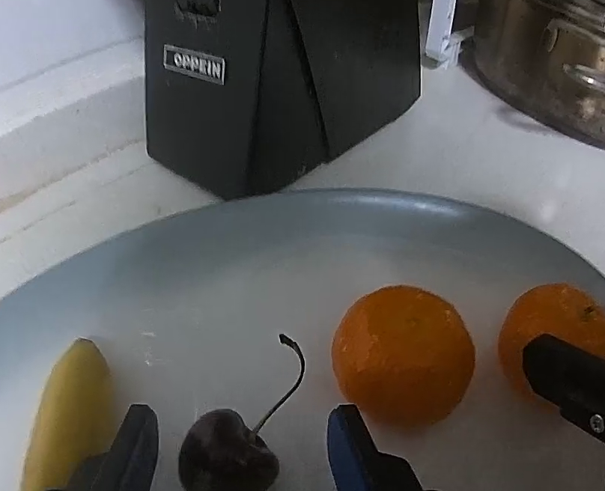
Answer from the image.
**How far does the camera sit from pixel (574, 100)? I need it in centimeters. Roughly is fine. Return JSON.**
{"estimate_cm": 30}

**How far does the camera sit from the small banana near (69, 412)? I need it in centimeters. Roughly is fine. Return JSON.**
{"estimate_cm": 11}

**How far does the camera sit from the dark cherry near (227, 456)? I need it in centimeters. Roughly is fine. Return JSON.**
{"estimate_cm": 11}

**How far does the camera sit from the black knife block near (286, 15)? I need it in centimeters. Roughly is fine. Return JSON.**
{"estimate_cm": 17}

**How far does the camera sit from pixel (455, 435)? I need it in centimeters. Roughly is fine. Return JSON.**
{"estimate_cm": 14}

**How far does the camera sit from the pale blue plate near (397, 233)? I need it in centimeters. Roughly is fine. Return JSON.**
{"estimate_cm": 20}

